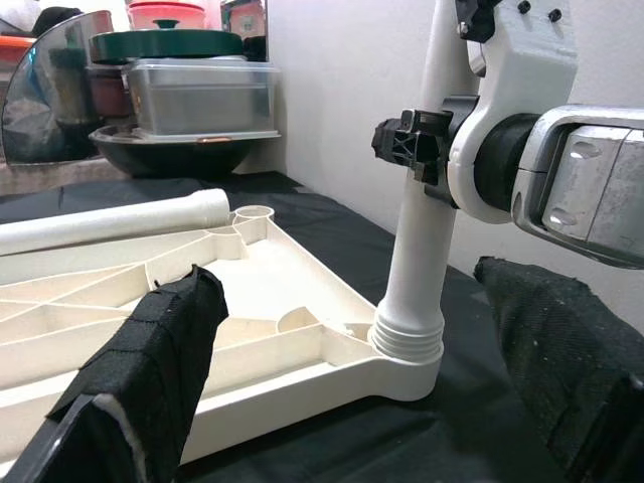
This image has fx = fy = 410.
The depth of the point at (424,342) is 10.8 in.
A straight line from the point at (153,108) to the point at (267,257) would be 17.8 in long.
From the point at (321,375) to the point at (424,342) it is 2.8 in.
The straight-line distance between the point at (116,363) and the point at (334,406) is 9.2 in.
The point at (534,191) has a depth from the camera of 6.4 in.
